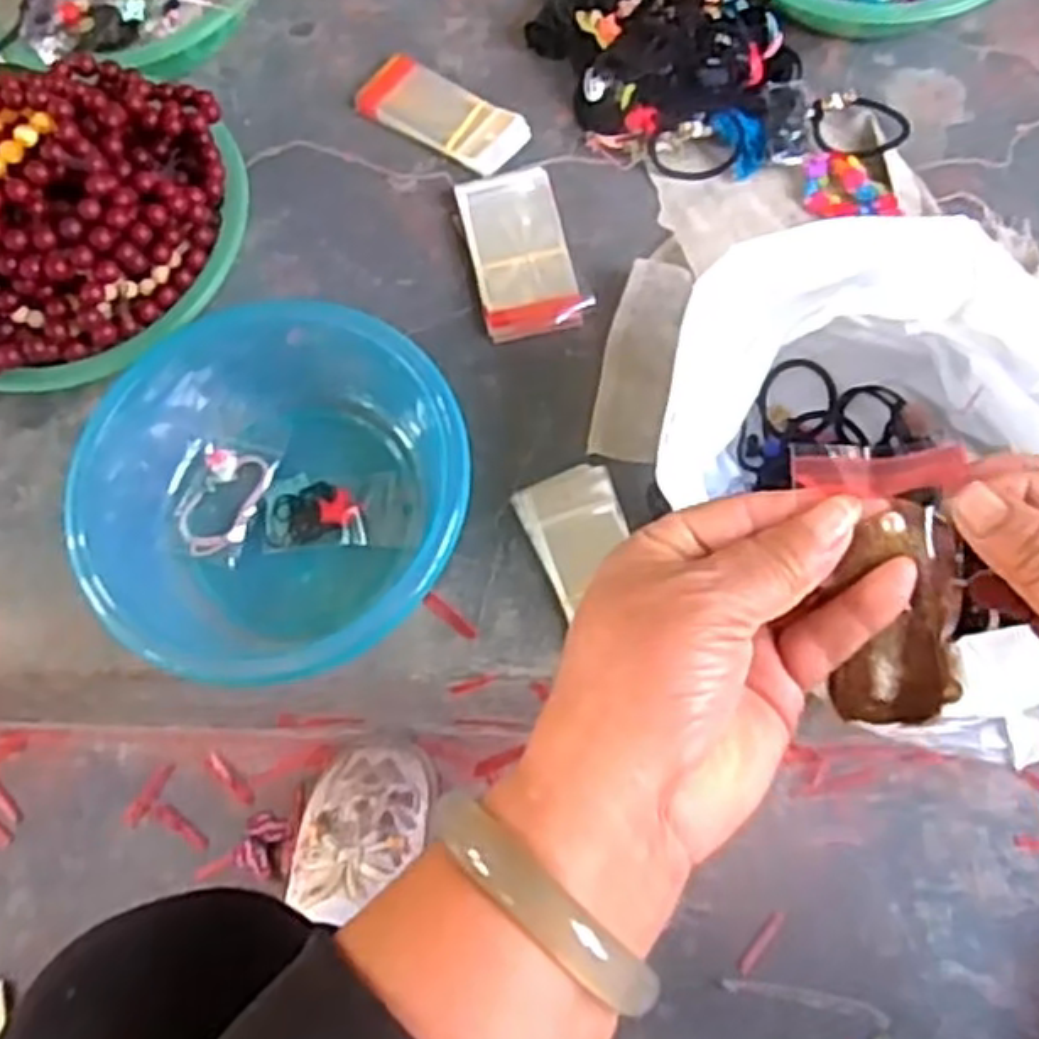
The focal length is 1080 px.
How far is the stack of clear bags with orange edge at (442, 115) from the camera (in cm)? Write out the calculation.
Endpoints: (369, 76), (518, 154)
Actual size: about 12.3 cm
Size in the image = sqrt((518 - 369)^2 + (154 - 76)^2) = 168 px
Distance from the camera = focal length * actual size / size in the image = 1080 * 12.3 / 168 = 79.1 cm
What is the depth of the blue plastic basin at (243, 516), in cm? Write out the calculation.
Endpoints: (62, 493), (469, 493)
Actual size: about 24.6 cm
Size in the image = 469 - 62 = 407 px
Distance from the camera = focal length * actual size / size in the image = 1080 * 24.6 / 407 = 65.3 cm
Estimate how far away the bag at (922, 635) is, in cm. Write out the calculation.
Endpoints: (882, 457), (892, 724)
Actual size: about 8.0 cm
Size in the image = sqrt((892 - 882)^2 + (724 - 457)^2) = 267 px
Distance from the camera = focal length * actual size / size in the image = 1080 * 8.0 / 267 = 32.4 cm
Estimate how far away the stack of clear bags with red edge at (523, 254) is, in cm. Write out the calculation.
Endpoints: (507, 172), (546, 333)
Actual size: about 11.3 cm
Size in the image = sqrt((546 - 507)^2 + (333 - 172)^2) = 166 px
Distance from the camera = focal length * actual size / size in the image = 1080 * 11.3 / 166 = 73.5 cm
